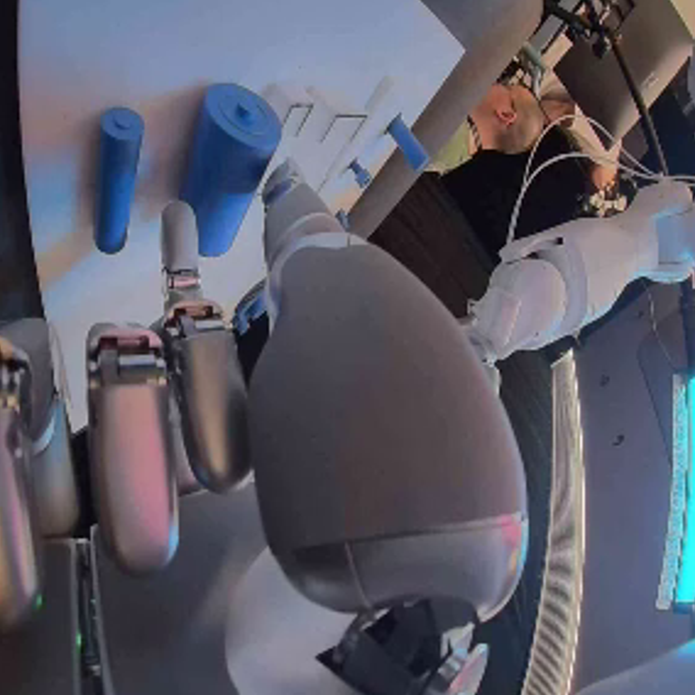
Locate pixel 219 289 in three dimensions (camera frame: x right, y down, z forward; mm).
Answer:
(-111, -40, 269)

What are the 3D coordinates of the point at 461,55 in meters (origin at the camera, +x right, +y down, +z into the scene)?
(0.135, -0.236, 0.287)

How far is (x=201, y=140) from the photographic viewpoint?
10.1cm

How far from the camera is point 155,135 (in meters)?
0.097

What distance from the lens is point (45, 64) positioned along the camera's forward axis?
0.147 ft

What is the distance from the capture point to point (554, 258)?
375 millimetres

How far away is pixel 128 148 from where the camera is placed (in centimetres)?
7.4

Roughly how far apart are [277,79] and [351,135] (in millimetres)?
73

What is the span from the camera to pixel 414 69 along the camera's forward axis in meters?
0.232

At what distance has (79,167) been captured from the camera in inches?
3.05

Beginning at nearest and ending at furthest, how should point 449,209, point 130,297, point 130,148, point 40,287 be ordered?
point 130,148
point 40,287
point 130,297
point 449,209

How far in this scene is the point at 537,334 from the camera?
36.1 centimetres

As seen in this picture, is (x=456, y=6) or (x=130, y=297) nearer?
(x=130, y=297)

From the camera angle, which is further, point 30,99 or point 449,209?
point 449,209

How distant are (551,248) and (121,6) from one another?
458 mm

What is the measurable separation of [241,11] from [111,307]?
5.80 inches

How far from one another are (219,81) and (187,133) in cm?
2.2

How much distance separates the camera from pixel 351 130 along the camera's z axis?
0.611ft

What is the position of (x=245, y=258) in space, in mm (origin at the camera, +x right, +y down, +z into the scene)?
(-86, -61, 267)

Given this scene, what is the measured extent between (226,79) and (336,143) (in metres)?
0.093

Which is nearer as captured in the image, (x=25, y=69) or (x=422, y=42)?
(x=25, y=69)

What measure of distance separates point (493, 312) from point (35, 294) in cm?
39.8

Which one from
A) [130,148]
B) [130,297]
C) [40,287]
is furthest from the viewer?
[130,297]
